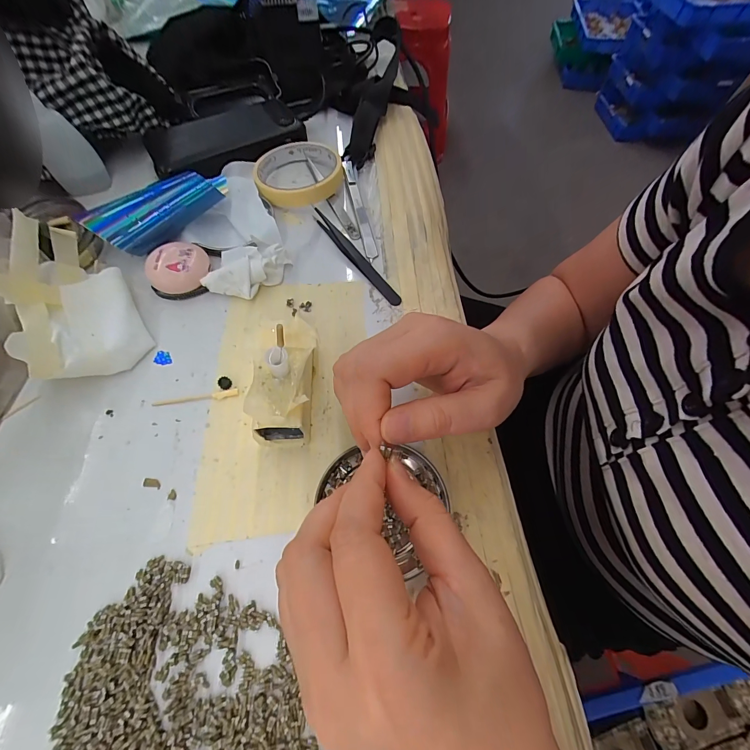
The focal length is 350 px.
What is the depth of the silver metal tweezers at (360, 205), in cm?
33.8
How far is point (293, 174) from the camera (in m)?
0.337
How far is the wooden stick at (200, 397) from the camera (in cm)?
24.5
